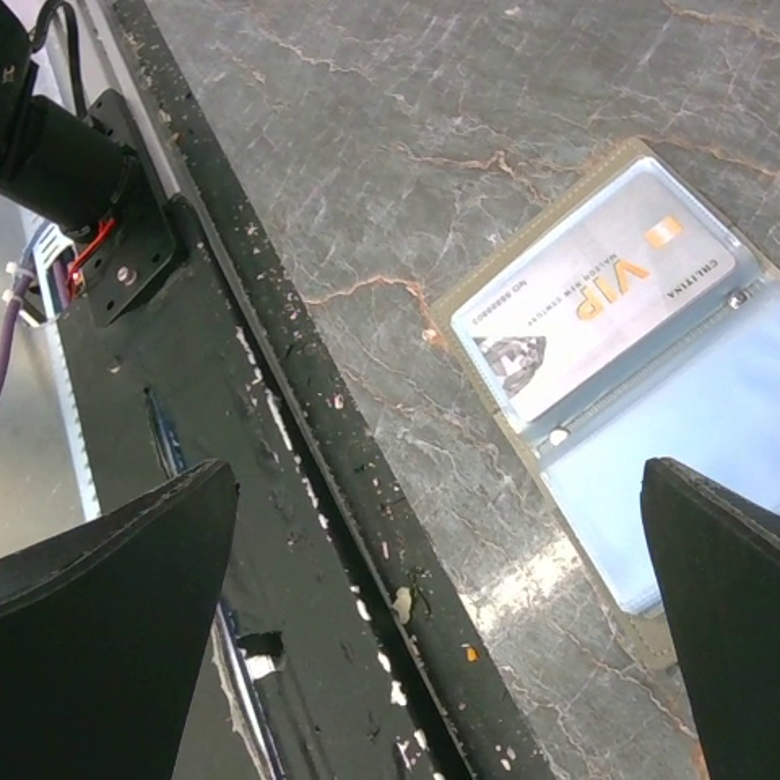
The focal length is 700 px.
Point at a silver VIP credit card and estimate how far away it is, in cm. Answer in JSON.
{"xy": [621, 267], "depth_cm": 23.9}
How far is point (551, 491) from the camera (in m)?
0.226
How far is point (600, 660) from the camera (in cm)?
21.4
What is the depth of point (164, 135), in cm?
45.5
